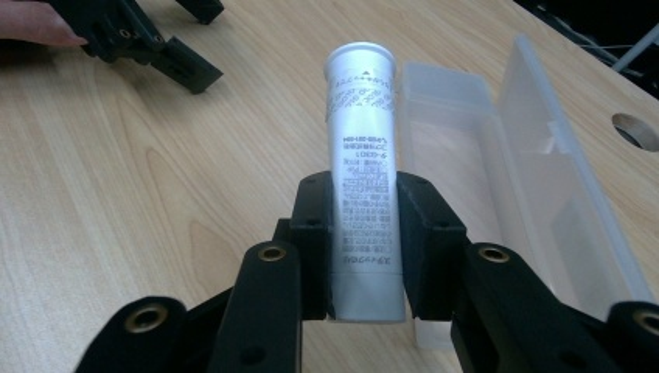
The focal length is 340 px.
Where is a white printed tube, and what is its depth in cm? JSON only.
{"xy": [359, 66], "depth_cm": 11.6}
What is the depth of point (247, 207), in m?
0.199
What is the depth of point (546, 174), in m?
0.181
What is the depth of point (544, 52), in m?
0.382
